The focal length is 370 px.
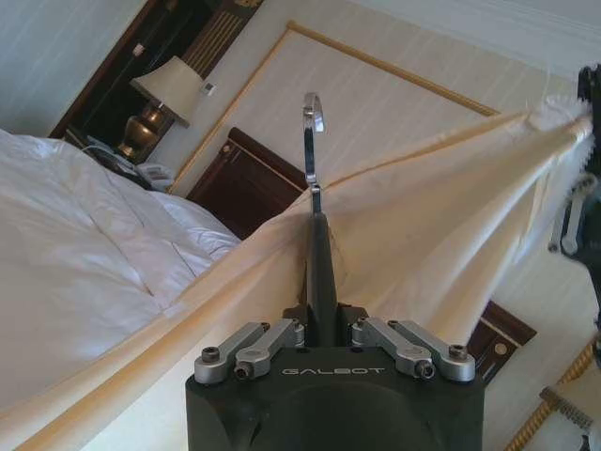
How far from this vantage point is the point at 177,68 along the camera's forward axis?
92.46 inches

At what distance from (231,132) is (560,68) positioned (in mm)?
1815

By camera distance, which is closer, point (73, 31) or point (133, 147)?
point (133, 147)

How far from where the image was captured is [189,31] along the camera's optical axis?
338.8 centimetres

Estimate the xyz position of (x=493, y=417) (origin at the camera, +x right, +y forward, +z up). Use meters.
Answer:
(0.788, 1.519, -0.773)

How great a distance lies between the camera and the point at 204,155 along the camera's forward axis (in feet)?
8.152

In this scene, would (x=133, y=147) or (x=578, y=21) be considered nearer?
(x=578, y=21)

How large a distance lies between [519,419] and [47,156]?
2.141 m

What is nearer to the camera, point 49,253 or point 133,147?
point 49,253

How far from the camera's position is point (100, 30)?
3085 millimetres

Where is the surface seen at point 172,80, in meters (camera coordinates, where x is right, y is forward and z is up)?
(-0.822, 2.322, 0.948)

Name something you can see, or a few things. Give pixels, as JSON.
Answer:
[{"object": "clothes hanger", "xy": [319, 272]}]

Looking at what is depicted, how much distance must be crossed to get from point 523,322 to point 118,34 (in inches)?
144.96

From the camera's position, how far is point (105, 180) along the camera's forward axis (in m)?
1.349

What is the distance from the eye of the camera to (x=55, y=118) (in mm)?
3221

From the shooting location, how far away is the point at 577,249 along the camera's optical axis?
9.60 inches

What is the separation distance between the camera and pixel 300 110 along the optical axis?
7.595 ft

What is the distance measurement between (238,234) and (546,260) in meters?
1.552
